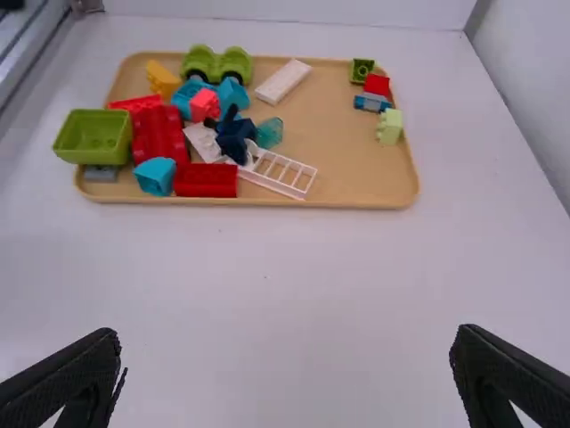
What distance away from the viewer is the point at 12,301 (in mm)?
304

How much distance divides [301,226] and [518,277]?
22.6cm

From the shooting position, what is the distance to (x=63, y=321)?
297 millimetres

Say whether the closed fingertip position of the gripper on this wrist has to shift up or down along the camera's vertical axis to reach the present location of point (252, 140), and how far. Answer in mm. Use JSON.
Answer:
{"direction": "up", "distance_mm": 120}

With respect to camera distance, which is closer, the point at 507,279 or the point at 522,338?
the point at 522,338

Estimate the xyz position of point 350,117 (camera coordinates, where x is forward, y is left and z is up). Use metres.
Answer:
(0.465, -0.086, 0.134)

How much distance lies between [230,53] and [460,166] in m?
0.34

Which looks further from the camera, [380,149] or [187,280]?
[380,149]

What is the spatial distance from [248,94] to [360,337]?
1.123 ft

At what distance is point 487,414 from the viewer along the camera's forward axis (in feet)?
0.26

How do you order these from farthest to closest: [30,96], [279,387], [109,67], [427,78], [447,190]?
[427,78], [109,67], [30,96], [447,190], [279,387]

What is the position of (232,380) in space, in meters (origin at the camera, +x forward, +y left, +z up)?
(0.281, 0.044, -0.131)

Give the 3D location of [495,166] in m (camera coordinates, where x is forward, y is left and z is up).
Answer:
(0.438, -0.265, 0.066)

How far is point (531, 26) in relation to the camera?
0.50m

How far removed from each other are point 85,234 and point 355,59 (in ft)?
1.35

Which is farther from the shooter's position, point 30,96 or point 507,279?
point 30,96

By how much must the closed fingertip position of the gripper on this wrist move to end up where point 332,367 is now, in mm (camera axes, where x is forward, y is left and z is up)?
(196, -38, -90)

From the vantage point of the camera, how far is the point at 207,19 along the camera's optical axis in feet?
1.94

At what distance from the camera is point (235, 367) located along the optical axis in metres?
0.29

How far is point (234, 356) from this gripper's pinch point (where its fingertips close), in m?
0.22

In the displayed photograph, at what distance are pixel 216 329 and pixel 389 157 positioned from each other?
0.928 feet

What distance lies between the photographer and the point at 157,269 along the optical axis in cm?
32.9

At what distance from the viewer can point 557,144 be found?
448 mm

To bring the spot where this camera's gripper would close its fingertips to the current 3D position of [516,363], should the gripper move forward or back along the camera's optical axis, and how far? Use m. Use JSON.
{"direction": "back", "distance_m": 0.025}

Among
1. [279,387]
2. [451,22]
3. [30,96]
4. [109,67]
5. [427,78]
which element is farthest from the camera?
[451,22]

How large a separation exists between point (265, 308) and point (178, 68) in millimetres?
377
